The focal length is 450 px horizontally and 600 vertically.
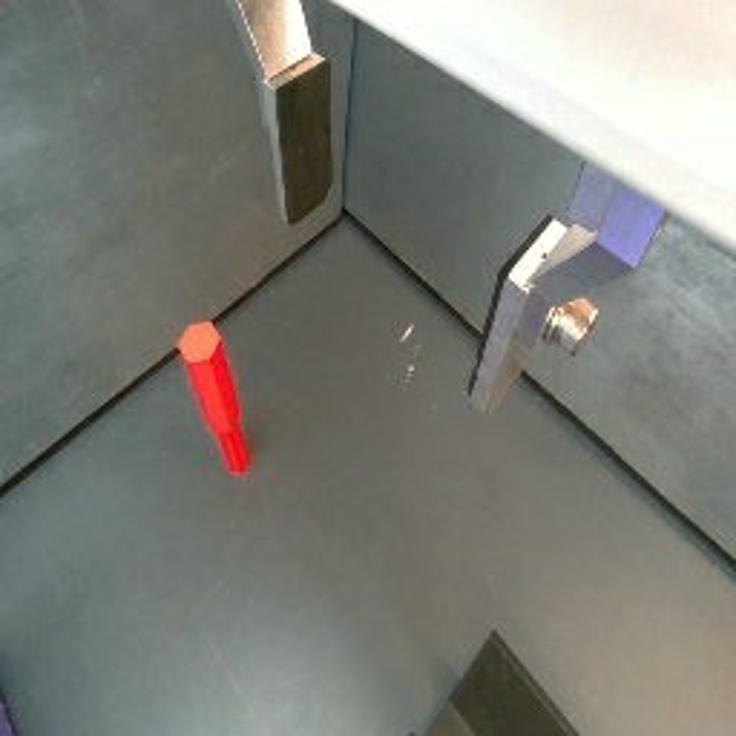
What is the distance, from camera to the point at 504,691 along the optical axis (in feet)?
0.75

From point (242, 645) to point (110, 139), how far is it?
0.28 meters

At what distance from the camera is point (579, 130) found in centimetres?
6.9

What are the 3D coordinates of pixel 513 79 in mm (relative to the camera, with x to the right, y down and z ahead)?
(25, -36, 73)

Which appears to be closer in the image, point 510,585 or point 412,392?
point 510,585

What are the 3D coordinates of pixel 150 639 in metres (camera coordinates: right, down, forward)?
(-0.124, 0.120, 0.266)

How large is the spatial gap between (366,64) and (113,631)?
1.257ft

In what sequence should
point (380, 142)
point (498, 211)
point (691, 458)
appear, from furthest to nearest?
point (380, 142) > point (498, 211) > point (691, 458)

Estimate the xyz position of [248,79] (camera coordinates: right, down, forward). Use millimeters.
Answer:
(-93, -185, 377)

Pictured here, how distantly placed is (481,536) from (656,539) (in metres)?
0.12

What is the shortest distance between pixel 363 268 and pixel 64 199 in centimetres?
23.4

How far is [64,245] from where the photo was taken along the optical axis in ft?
1.04

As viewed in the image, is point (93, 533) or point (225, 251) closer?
point (93, 533)

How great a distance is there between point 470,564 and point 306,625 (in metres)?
0.11

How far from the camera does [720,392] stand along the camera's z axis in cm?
28.6

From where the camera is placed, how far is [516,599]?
0.28m

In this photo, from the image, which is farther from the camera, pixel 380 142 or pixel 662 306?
pixel 380 142

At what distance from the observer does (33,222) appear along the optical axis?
306mm

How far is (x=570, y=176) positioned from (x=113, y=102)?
33.5 cm

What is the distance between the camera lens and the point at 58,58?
31.0 centimetres

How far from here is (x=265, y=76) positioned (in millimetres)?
115

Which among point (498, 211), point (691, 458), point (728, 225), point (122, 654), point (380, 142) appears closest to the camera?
point (728, 225)

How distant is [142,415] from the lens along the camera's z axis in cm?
33.9
